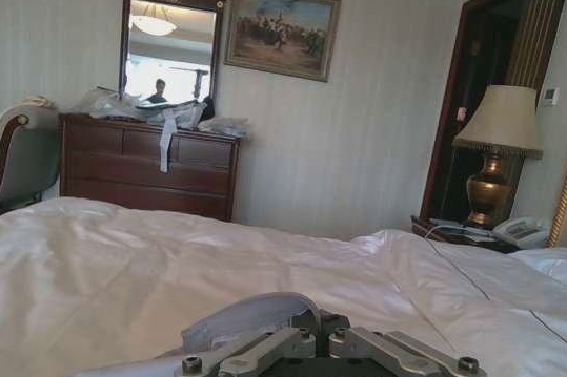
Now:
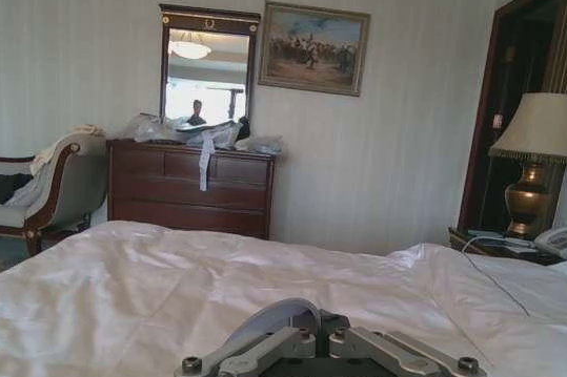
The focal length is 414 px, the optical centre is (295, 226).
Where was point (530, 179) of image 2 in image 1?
[491, 170]
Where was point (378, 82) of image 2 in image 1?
[346, 68]
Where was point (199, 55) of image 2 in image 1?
[163, 31]
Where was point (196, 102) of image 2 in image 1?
[159, 81]
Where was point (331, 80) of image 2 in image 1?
[299, 63]
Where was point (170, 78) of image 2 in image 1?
[132, 54]
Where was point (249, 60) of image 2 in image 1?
[215, 38]
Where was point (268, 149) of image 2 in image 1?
[233, 131]
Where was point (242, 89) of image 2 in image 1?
[208, 70]
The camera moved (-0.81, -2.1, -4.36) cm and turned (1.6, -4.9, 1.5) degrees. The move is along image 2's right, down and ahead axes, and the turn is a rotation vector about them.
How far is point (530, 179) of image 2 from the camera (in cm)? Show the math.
Match in image 1: (491, 170)
Lens distortion: small
Corrected for the turn = (491, 170) rotated by (-1.6, 4.9, -1.5) degrees = (534, 174)
Parallax in y = 174 - 179 = -5 px, too small to triangulate
Estimated depth ≈ 210.7 cm
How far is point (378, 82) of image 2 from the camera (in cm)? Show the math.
Match in image 1: (346, 68)
Lens distortion: small
Corrected for the turn = (346, 68) rotated by (-1.6, 4.9, -1.5) degrees = (378, 77)
Parallax in y = 77 - 82 = -5 px, too small to triangulate
Estimated depth ≈ 327.6 cm
